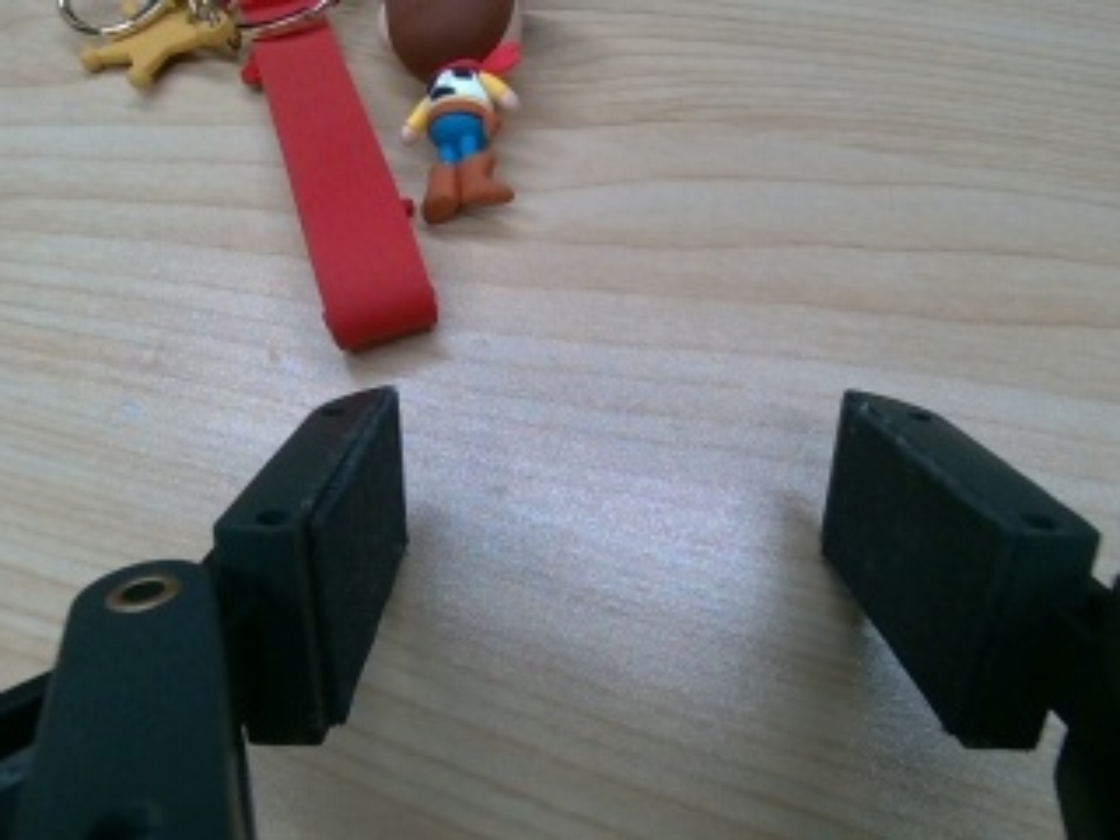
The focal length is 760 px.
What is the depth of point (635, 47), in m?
0.16
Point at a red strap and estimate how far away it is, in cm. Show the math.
Pixel: (379, 299)
Edges: (296, 202), (386, 171)
Apparent span = √((386 − 296)² + (202 − 171)²) = 95 px
True span ≈ 1.5 cm
Depth = focal length × true span ÷ apparent span = 760 × 1.5 ÷ 95 = 12.0 cm
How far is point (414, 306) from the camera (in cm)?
11.6
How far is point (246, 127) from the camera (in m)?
0.15
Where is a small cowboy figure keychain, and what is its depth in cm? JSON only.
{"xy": [449, 36], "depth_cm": 13.0}
